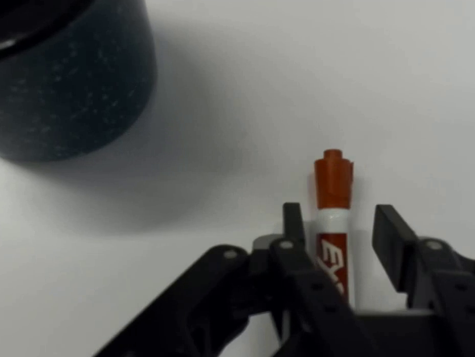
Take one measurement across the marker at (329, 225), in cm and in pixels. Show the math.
Physical size ≈ 1.5 cm
Endpoints: (316, 225), (348, 225)
Apparent size = 348 - 316 = 32 px
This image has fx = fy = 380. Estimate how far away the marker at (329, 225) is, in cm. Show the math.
Distance = focal length * physical size / apparent size = 380 * 1.5 / 32 = 17.8 cm
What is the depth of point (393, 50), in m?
0.218
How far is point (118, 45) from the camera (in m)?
0.131
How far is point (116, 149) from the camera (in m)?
0.181
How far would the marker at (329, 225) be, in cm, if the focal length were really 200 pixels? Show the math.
Distance = focal length * physical size / apparent size = 200 * 1.5 / 32 = 9.4 cm
